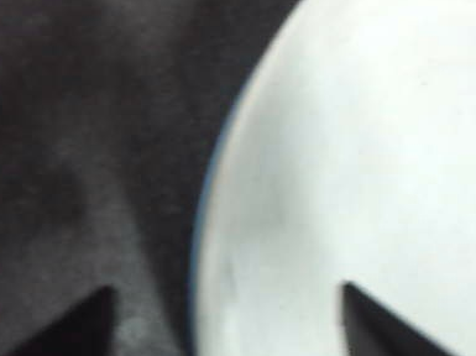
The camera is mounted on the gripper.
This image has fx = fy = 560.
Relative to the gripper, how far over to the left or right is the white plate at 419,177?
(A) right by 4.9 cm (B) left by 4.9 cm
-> A
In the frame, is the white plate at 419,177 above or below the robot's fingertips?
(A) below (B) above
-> B
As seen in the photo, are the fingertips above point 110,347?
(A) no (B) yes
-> B
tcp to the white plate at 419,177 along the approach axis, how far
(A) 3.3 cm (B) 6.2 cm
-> A
